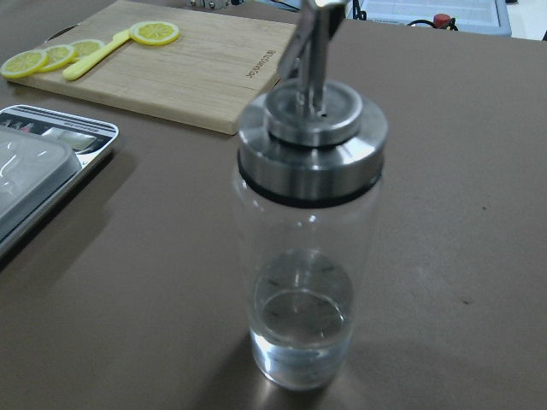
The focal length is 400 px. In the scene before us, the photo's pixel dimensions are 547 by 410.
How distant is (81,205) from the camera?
1.115ft

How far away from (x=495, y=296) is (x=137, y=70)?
0.43m

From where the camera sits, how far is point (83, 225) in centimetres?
32.4

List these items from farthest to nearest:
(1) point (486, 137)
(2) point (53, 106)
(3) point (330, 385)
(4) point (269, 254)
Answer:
(2) point (53, 106)
(1) point (486, 137)
(3) point (330, 385)
(4) point (269, 254)

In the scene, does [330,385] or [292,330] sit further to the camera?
[330,385]

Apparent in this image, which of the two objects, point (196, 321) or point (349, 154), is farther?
point (196, 321)

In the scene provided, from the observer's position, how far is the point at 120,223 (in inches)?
12.77

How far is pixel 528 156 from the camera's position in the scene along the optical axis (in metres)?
0.36

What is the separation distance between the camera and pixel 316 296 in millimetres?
174

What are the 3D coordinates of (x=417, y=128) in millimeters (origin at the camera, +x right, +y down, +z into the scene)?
(144, -76, 397)

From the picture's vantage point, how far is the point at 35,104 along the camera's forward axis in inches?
17.92

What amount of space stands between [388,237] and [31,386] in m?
0.26

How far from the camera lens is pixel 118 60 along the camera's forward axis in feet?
1.60

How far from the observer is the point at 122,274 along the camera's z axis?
0.949 ft

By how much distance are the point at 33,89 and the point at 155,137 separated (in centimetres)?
20.2

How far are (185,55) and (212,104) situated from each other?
0.12 metres

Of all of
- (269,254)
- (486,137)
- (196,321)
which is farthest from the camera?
(486,137)

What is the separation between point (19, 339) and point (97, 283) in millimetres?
58

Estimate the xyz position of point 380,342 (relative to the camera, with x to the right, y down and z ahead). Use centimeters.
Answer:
(6.7, 8.7, 24.8)

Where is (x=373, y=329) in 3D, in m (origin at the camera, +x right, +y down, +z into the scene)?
(0.063, 0.081, 0.254)

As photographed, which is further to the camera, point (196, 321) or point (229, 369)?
point (196, 321)

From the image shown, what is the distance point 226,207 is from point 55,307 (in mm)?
144

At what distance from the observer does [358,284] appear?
27.5 centimetres
